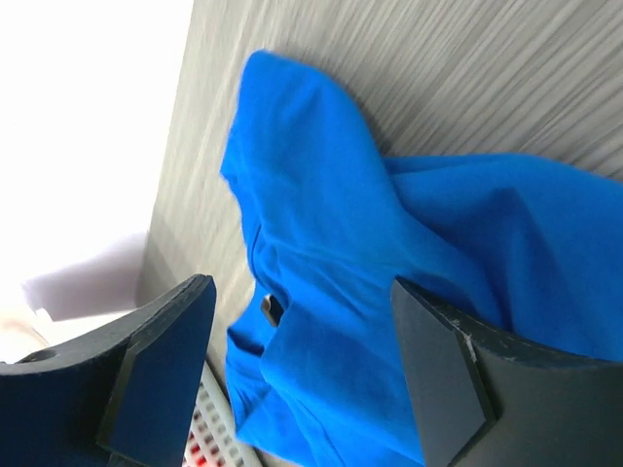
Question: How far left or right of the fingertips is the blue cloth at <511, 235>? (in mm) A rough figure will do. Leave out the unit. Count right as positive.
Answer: +60

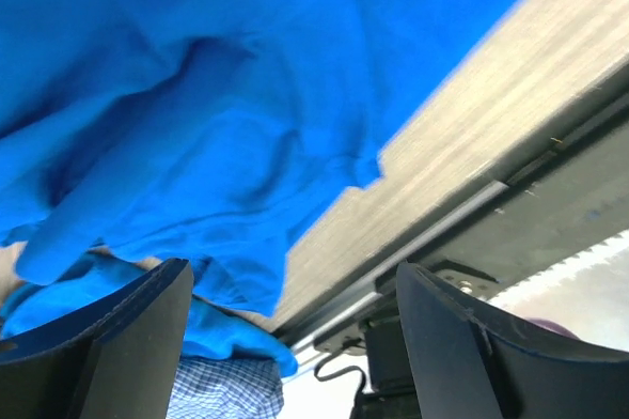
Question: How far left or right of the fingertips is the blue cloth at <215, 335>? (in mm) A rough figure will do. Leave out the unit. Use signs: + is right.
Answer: -73

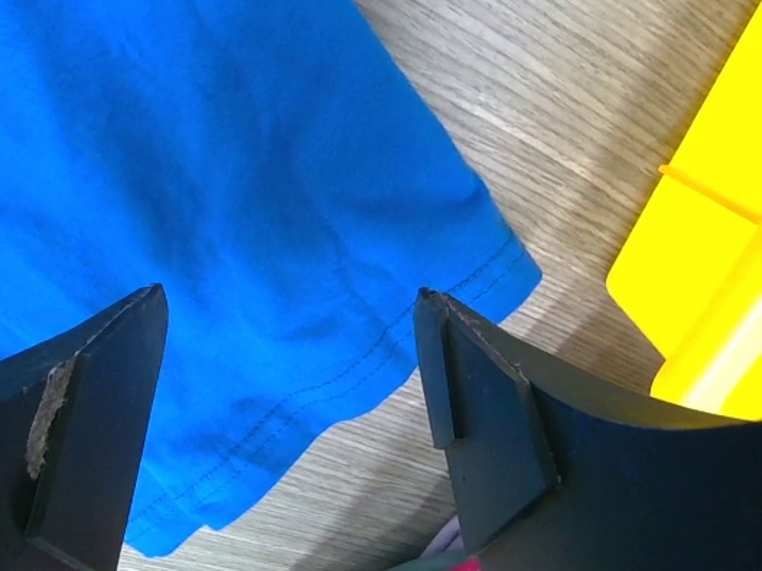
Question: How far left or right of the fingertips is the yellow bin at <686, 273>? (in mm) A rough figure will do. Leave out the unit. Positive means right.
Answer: +112

